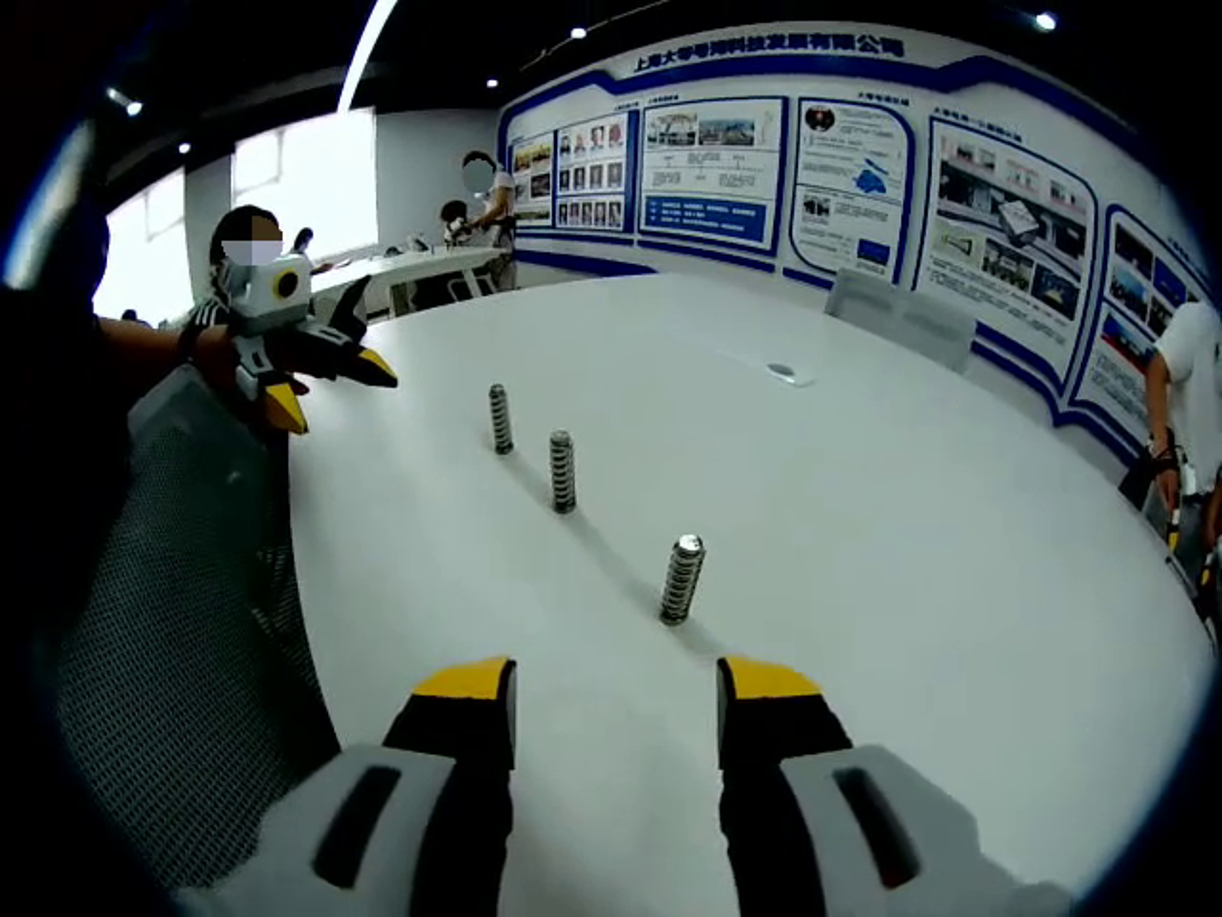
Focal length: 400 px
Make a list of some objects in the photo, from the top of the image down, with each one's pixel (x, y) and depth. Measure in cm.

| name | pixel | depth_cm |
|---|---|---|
| blue white wall poster | [592, 155] | 259.8 |
| blue white wall poster | [531, 159] | 313.2 |
| blue white wall poster | [711, 170] | 198.5 |
| gray plastic chair | [930, 327] | 73.8 |
| metal spring | [497, 394] | 30.1 |
| metal spring | [562, 463] | 25.4 |
| metal spring | [688, 554] | 17.6 |

